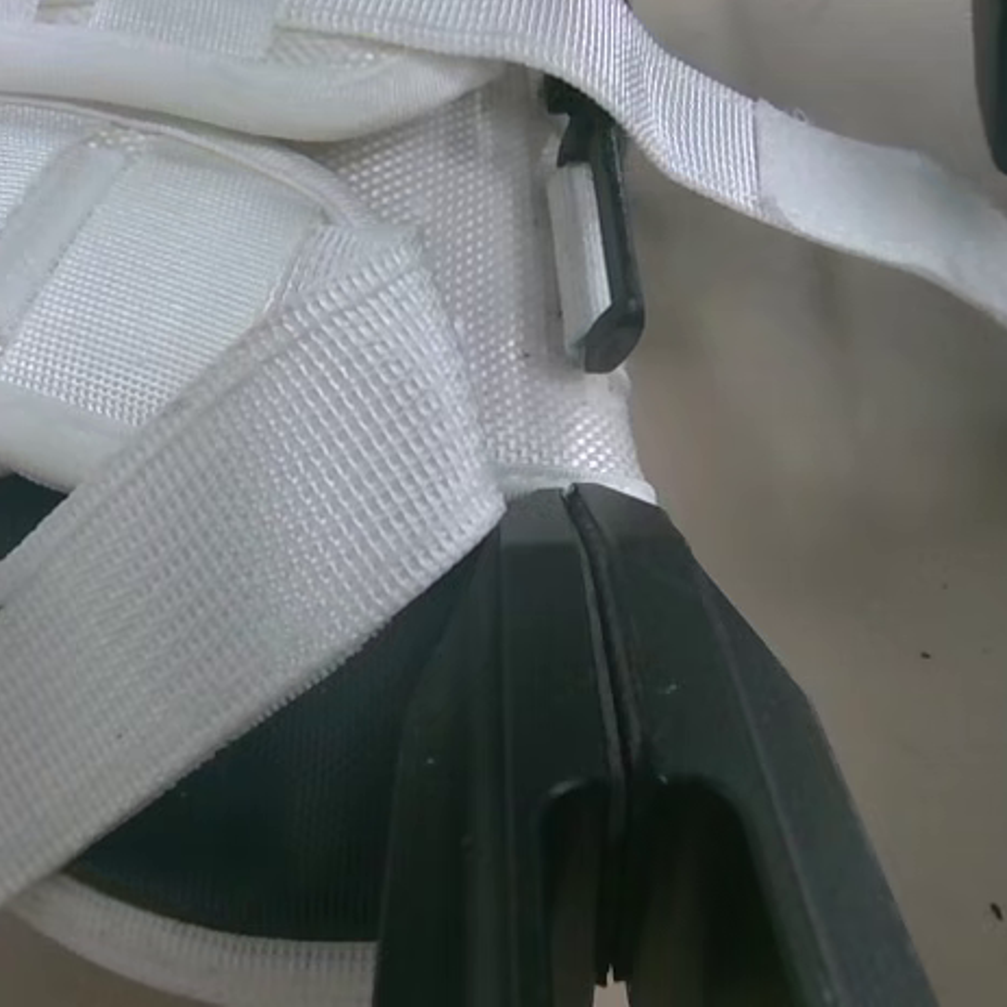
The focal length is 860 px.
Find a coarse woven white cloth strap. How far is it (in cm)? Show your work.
Location: (312, 483)
Edges: (27, 539), (219, 747)
Size in the image = sqrt((219 - 27)^2 + (747 - 539)^2) = 283 px
Real size: about 2.5 cm
Distance = focal length * real size / size in the image = 860 * 2.5 / 283 = 7.6 cm
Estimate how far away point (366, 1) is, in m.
0.105
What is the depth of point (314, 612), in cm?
7.2
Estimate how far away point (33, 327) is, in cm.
9.1
